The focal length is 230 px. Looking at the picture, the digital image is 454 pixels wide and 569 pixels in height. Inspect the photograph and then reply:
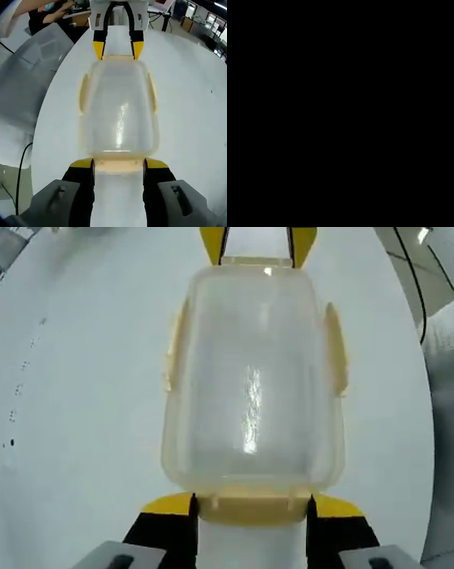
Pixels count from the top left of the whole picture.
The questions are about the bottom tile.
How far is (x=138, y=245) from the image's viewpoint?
0.32m

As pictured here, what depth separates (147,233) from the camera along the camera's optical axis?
326mm

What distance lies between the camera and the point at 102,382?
0.24 m

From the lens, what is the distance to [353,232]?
0.960 feet

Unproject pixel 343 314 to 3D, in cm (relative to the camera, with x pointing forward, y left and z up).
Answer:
(24.1, -14.4, 10.5)

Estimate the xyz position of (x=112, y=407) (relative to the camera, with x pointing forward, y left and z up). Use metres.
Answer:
(0.231, 0.129, -0.012)

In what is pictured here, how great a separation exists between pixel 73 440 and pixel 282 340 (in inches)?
10.04

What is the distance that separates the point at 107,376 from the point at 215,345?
0.498 ft

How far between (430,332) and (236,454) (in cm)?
31.9

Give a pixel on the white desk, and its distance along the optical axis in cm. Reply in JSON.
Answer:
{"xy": [65, 413], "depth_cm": 23.5}

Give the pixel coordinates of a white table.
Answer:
(54,447)

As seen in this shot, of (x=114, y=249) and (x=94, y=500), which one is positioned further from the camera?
(x=114, y=249)

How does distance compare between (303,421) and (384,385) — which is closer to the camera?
(303,421)

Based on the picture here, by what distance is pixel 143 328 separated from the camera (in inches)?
10.11

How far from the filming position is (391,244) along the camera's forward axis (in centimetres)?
125.4

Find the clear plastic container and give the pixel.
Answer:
[253, 398]

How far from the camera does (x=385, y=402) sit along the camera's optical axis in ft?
0.67

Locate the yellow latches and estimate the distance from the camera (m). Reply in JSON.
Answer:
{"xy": [255, 504], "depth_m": 0.101}

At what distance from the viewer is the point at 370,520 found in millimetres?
173

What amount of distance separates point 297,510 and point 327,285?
280mm

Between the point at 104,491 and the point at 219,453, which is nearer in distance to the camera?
the point at 219,453
